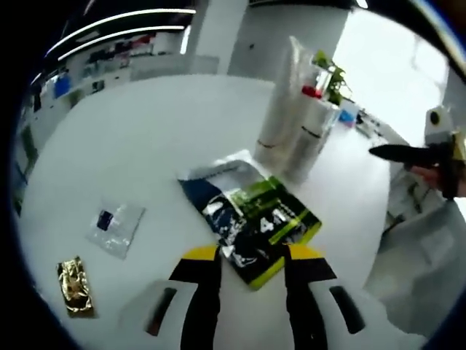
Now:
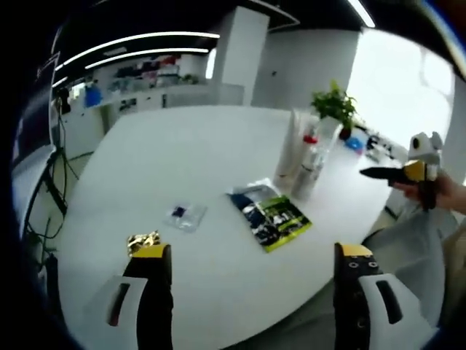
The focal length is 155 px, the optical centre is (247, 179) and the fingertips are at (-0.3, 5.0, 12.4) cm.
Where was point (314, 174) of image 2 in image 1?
[321, 143]
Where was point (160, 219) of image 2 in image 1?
[83, 233]
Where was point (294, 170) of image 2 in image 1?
[288, 138]
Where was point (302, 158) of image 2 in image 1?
[302, 118]
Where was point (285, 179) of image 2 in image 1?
[273, 151]
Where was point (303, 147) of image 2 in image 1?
[303, 102]
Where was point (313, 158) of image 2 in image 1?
[322, 118]
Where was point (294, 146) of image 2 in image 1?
[289, 100]
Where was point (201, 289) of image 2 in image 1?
out of view
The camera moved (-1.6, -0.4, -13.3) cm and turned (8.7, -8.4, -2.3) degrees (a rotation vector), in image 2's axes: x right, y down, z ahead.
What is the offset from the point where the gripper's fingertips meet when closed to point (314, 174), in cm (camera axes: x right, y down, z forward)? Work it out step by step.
Same point in image 1: (321, 143)
Lens distortion: small
Corrected for the turn = (321, 143) rotated by (-8.7, 8.4, 2.3) degrees = (350, 169)
Parallax in x = 350 - 314 = 36 px
Pixels from centre = 350 - 247 = 103 px
Depth = (focal length × move right - pixels from centre × move ahead) / parallax = (155 × (-1.6) - 103 × (-13.3)) / 36 = (-248 - (-1369.9)) / 36 = 1121.9 / 36 = 31.2 cm
Right of the camera ≈ 14.4 cm
Down from the camera ≈ -1.0 cm
From the fingertips = (right, down, depth) - fingertips = (14.4, -1.0, 31.2) - (-0.3, 5.0, 12.4) = (14.7, -6.0, 18.8) cm
If I closed now, would that point be between the fingertips? no
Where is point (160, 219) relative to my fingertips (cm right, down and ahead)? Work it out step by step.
Same point in image 1: (83, 233)
Lens distortion: too large to triangulate
Depth by eye ≈ 23.6 cm
Right of the camera ≈ -15.5 cm
Down from the camera ≈ 7.1 cm
From the fingertips = (right, down, depth) - fingertips = (-15.5, 7.1, 23.6) - (-0.3, 5.0, 12.4) = (-15.2, 2.1, 11.2) cm
If I closed now, would that point be between the fingertips? no
